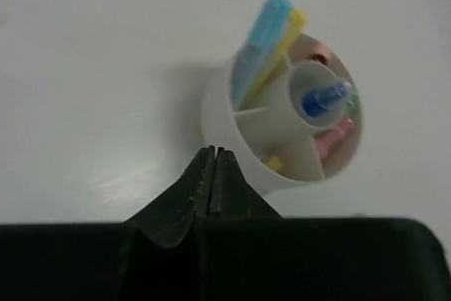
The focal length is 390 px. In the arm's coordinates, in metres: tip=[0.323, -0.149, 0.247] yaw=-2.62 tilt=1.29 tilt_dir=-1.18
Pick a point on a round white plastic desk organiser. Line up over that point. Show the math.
Round white plastic desk organiser: pixel (304, 168)
Where the gripper would land: (120, 223)
Offset right in the picture ≈ 0.143 m
Offset up in the picture ≈ 0.045 m
Picture right, in the arm's axes = (cos(yaw), sin(yaw)) = (cos(-2.62), sin(-2.62)) = (-0.867, -0.498)
Picture up, in the arm's axes = (-sin(yaw), cos(yaw)) = (0.498, -0.867)
Move = offset right × picture right + offset up × picture up = 0.143 × (-0.867, -0.498) + 0.045 × (0.498, -0.867) = (-0.102, -0.110) m
New position = tip + move = (0.323, -0.149) + (-0.102, -0.110) = (0.221, -0.259) m
Length of the move = √((-0.102)² + (-0.110)²) = 0.150 m
Lined up to begin with (within 0.02 m)? 0.150 ≥ 0.02, so no
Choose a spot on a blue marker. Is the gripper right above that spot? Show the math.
Blue marker: pixel (317, 101)
Where the gripper would land: (120, 223)
Offset right in the picture ≈ 0.129 m
Offset up in the picture ≈ 0.088 m
Picture right, in the arm's axes = (cos(yaw), sin(yaw)) = (cos(-2.62), sin(-2.62)) = (-0.867, -0.498)
Picture up, in the arm's axes = (-sin(yaw), cos(yaw)) = (0.498, -0.867)
Move = offset right × picture right + offset up × picture up = 0.129 × (-0.867, -0.498) + 0.088 × (0.498, -0.867) = (-0.068, -0.141) m
New position = tip + move = (0.323, -0.149) + (-0.068, -0.141) = (0.255, -0.290) m
Length of the move = √((-0.068)² + (-0.141)²) = 0.157 m
Lined up (within 0.02 m)? 0.157 ≥ 0.02, so no
